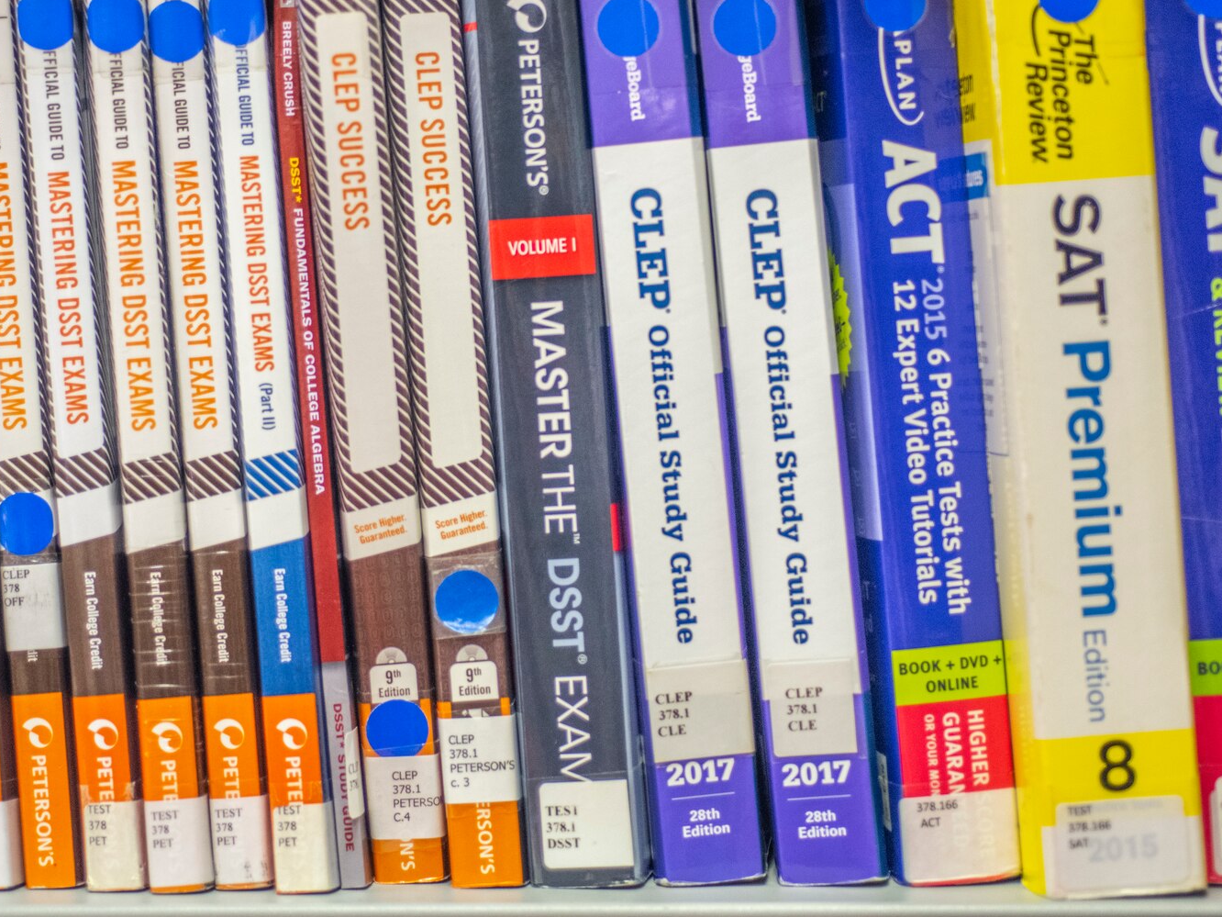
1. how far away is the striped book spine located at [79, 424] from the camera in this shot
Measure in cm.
50.8 centimeters
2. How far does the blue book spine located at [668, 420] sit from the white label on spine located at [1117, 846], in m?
0.181 meters
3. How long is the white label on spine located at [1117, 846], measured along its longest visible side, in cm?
4.3 centimeters
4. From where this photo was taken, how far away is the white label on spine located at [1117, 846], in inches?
19.4 inches
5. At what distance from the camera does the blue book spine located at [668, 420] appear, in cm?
50.3 centimeters
